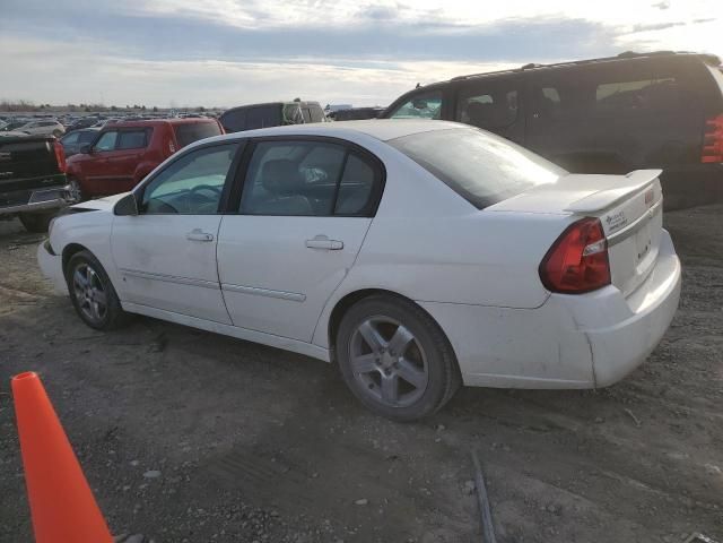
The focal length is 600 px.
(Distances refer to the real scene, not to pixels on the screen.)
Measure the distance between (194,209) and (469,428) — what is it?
88.3 inches

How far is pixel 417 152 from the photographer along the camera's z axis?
3209 millimetres

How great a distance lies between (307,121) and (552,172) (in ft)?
37.6

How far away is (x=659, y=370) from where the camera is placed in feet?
11.8

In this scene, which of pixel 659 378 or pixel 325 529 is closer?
pixel 325 529

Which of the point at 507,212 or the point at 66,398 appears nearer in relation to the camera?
the point at 507,212

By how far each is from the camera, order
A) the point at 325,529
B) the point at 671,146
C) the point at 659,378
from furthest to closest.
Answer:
the point at 671,146 > the point at 659,378 > the point at 325,529

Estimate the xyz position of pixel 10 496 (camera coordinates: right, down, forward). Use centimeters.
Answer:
(-164, 105, 282)

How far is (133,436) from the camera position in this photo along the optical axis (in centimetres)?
328

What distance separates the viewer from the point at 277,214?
3.50 m

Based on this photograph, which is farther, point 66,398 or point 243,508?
point 66,398

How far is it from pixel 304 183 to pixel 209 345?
1.64m

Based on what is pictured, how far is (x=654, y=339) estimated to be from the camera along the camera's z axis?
9.48 feet

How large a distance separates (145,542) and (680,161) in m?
5.66

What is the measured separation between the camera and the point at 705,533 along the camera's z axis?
2309 millimetres

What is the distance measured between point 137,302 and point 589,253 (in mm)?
3283

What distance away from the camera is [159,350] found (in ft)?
14.6

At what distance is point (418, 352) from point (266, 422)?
37.4 inches

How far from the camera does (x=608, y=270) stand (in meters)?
2.67

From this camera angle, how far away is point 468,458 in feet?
9.51

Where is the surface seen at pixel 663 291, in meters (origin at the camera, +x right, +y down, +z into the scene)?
(1.53, 0.10, 3.05)

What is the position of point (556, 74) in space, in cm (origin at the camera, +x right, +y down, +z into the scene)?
(210, -212, 651)

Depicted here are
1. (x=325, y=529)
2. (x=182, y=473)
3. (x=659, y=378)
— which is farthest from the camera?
(x=659, y=378)
